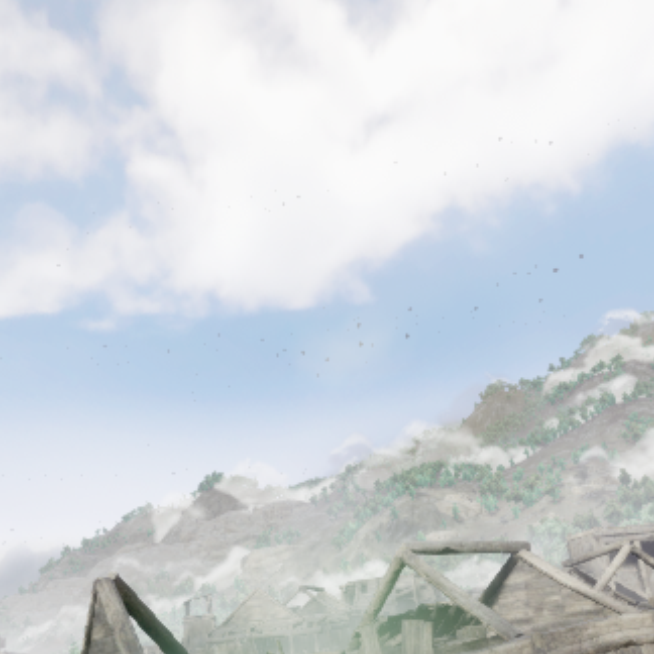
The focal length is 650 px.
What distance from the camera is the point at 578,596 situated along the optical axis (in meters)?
19.2

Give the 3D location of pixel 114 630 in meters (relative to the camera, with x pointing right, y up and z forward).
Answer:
(-4.67, -6.80, 13.42)

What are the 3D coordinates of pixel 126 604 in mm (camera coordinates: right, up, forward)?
(-5108, -7219, 15661)

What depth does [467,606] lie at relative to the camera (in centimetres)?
1681

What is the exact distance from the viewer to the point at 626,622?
16524 mm

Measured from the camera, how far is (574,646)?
50.1 feet

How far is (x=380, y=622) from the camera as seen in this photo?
810 inches

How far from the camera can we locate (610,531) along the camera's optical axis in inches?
1741

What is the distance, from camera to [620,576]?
1728 inches

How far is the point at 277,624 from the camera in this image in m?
55.6

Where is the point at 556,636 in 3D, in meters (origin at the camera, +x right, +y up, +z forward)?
(5.82, -7.96, 15.21)

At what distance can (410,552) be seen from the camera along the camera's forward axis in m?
19.7
